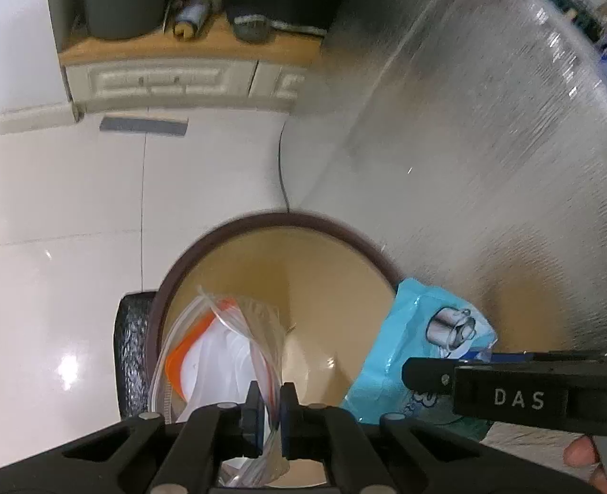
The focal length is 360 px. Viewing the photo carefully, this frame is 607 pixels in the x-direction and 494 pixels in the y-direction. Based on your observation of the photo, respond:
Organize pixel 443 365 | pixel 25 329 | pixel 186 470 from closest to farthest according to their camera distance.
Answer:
pixel 186 470 < pixel 443 365 < pixel 25 329

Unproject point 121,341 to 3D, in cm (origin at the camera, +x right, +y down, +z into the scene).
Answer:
(-26.9, 13.3, 45.9)

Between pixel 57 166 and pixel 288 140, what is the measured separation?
24.22 inches

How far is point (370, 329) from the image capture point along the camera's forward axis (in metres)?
0.365

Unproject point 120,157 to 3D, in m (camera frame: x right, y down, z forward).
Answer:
(-0.470, -0.252, 0.825)

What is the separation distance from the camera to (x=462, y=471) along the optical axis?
58 mm

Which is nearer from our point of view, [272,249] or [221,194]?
[272,249]

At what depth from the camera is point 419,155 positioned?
42.0 centimetres

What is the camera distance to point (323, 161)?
27.15 inches

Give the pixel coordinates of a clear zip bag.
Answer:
[217, 341]

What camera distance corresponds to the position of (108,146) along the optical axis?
82.7 centimetres

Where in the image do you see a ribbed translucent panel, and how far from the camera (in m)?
[487,150], 0.315 m

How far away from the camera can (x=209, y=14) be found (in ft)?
2.518

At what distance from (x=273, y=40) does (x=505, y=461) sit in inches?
38.38

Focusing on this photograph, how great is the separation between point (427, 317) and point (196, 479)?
16.3 centimetres

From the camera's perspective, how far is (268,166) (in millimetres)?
950

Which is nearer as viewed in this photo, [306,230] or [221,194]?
[306,230]

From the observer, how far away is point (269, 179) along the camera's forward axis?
3.066 feet

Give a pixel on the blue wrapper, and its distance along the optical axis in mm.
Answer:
(416, 336), 189 mm

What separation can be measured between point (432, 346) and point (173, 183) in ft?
2.640
